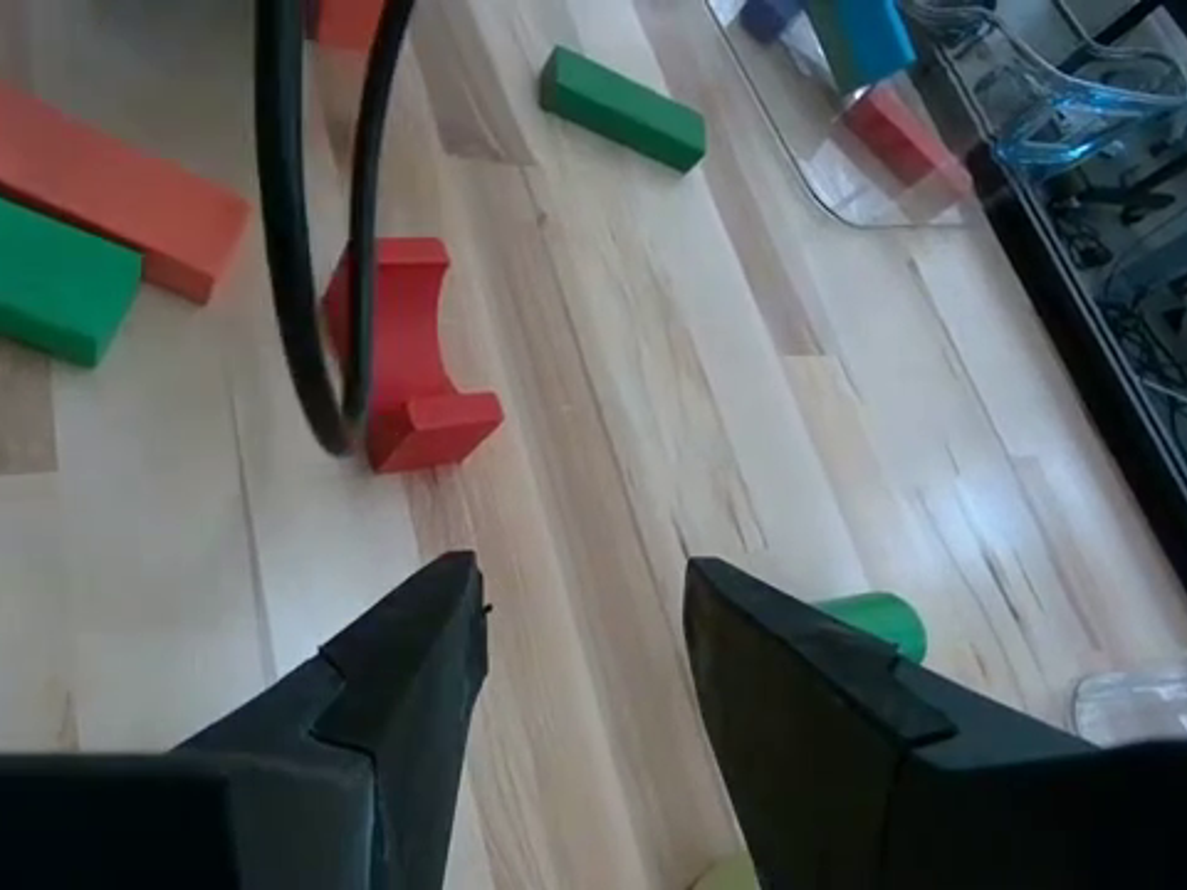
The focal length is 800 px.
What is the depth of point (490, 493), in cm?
24.2
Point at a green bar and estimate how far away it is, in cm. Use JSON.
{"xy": [592, 97], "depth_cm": 32.3}
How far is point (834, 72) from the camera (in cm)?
43.3
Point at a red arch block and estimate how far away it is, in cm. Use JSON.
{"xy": [433, 421], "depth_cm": 20.8}
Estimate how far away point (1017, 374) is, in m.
0.414
